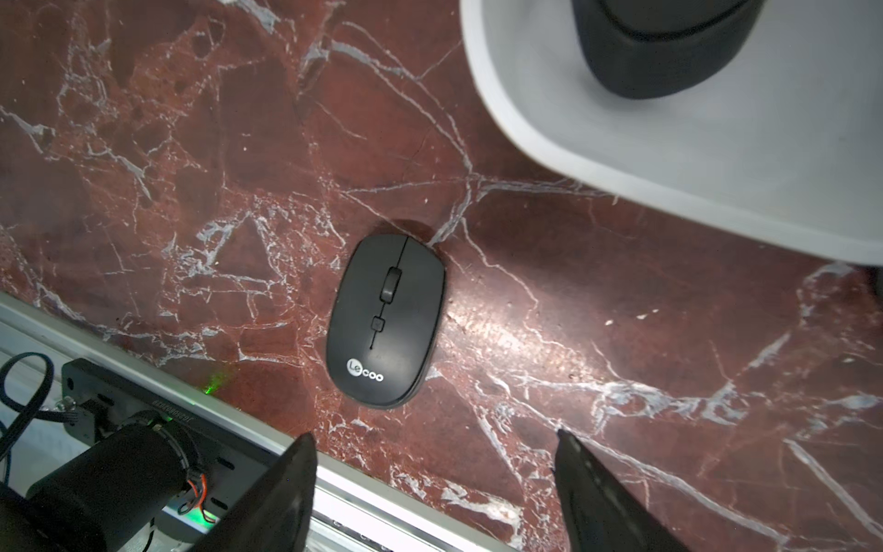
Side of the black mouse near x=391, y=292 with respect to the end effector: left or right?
left
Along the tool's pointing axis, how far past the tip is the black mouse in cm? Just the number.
7.3
